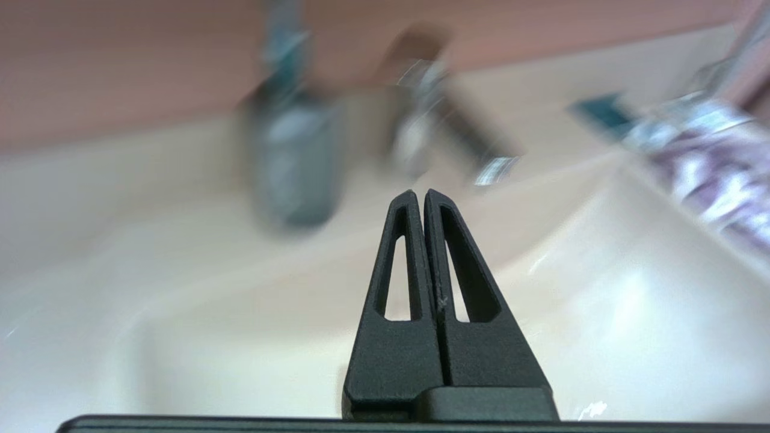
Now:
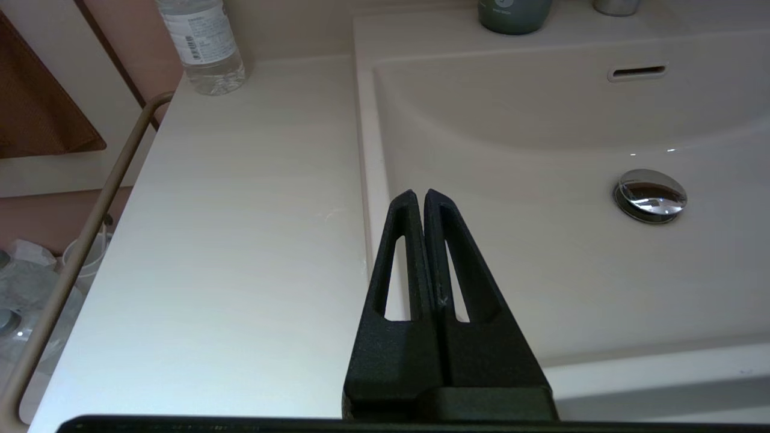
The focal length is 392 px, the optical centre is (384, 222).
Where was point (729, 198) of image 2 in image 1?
[533, 337]
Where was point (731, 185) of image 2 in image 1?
[531, 321]
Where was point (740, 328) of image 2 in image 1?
out of view
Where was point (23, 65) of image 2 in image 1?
out of view
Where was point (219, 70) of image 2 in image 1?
out of view
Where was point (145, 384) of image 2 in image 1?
out of view
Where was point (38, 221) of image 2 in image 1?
out of view
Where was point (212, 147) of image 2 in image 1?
out of view
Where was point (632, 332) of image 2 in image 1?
out of view
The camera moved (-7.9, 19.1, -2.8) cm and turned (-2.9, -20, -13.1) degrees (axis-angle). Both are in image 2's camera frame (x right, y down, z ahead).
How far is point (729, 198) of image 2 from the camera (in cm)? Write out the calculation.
Same point in image 1: (533, 337)
Lens distortion: small
Corrected for the turn = (533, 337) rotated by (2.9, 20, 13.1) degrees = (678, 392)
Parallax in y = 392 - 198 = 194 px
Pixels from centre = 392 - 222 = 170 px
Depth = (focal length × move down - pixels from centre × move ahead) / parallax = (392 × 19.1 - 170 × (-2.8)) / 194 = (7487.2 - (-476)) / 194 = 7963.2 / 194 = 41.0 cm
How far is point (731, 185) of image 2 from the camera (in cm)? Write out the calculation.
Same point in image 1: (531, 321)
Lens distortion: small
Corrected for the turn = (531, 321) rotated by (2.9, 20, 13.1) degrees = (681, 373)
Parallax in y = 373 - 185 = 188 px
Pixels from centre = 373 - 222 = 151 px
Depth = (focal length × move down - pixels from centre × move ahead) / parallax = (392 × 19.1 - 151 × (-2.8)) / 188 = (7487.2 - (-422.8)) / 188 = 7910 / 188 = 42.1 cm
